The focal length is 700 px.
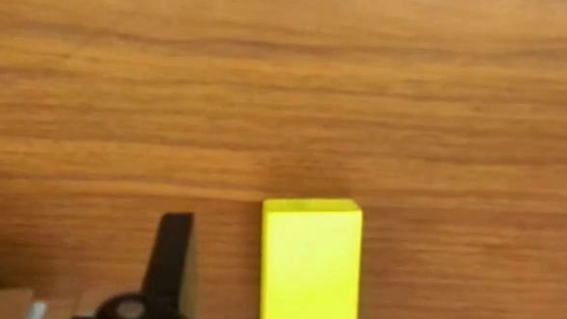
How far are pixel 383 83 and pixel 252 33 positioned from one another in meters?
0.046

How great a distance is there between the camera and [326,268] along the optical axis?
216 millimetres

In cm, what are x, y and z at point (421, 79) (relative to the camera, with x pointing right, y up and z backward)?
(4.6, 2.7, -23.5)

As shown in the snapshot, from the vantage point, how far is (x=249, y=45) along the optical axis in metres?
0.228

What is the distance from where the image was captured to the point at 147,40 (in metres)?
0.226

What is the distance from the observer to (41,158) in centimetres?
22.9

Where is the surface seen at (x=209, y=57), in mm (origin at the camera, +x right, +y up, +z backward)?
(-24, 33, -228)

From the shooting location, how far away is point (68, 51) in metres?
0.225

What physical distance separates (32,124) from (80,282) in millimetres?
55

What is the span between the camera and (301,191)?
0.776 feet

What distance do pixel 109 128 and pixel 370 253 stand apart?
0.319 feet

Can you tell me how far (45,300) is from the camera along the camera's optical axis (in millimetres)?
237

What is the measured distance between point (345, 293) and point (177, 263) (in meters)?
0.098

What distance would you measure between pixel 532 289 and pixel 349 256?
0.078 meters

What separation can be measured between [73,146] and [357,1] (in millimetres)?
104

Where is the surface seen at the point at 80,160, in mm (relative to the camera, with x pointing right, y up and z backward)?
(-67, 0, -230)

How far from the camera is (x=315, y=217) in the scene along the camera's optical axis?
0.214m

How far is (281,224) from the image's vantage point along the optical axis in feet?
0.701
